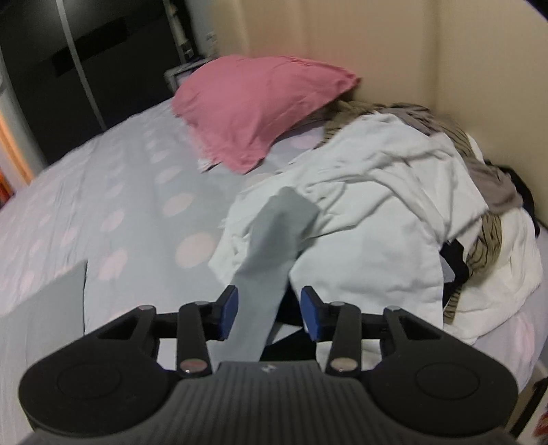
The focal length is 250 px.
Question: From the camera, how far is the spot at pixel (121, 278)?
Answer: 39.1 centimeters

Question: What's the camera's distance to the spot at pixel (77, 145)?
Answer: 164.6 centimeters

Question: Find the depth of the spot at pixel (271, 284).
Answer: 26.9 centimeters

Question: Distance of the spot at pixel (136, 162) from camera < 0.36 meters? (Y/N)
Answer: N

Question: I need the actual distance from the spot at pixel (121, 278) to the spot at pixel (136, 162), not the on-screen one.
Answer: 49.0 centimeters

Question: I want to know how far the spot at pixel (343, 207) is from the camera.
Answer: 25.4 centimeters

